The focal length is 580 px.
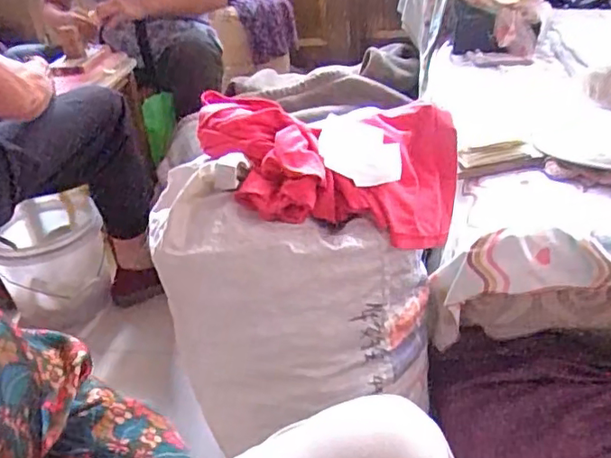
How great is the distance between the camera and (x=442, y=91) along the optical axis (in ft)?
4.557

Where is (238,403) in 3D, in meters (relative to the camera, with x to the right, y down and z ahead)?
(-0.087, 0.226, 0.751)

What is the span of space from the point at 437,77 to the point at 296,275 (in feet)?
2.976

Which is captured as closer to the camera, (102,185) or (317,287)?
(317,287)

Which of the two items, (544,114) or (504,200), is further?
(544,114)

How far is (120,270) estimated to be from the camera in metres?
1.287

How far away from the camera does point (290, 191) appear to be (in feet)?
2.018

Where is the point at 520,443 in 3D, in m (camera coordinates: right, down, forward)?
(0.288, 0.287, 0.777)

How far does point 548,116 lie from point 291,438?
117.7cm

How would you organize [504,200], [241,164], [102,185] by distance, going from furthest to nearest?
[102,185] > [504,200] > [241,164]

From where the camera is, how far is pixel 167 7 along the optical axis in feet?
5.533

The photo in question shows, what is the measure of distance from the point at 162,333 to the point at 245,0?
133.7cm

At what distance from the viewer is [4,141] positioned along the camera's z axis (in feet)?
2.964

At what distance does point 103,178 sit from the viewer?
1.123 metres

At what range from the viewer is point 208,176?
24.42 inches

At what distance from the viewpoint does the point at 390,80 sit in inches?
59.98

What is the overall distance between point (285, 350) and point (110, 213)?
68.4 cm

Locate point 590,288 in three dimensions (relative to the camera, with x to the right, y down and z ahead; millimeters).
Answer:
(349, 72, 712)

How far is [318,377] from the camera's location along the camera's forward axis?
0.689m

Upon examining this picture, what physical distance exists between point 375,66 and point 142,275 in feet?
2.683

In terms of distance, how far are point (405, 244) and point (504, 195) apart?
0.745 ft

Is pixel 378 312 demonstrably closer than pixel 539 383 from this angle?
Yes

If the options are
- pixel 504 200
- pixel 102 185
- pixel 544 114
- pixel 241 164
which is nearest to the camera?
pixel 241 164
